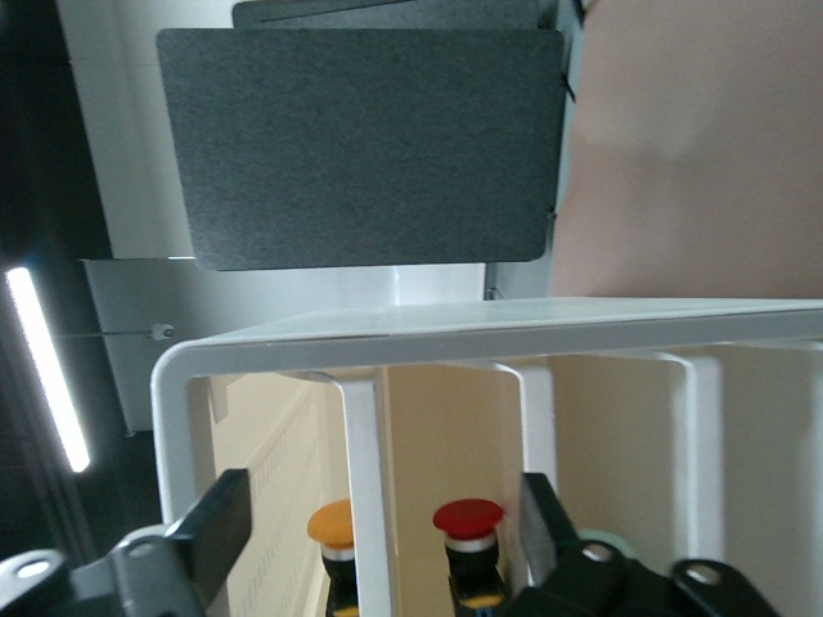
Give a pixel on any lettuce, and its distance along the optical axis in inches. I don't see any lettuce in this image.
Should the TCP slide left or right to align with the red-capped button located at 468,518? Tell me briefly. Easy: right.
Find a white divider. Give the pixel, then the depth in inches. 364,489, 7 inches
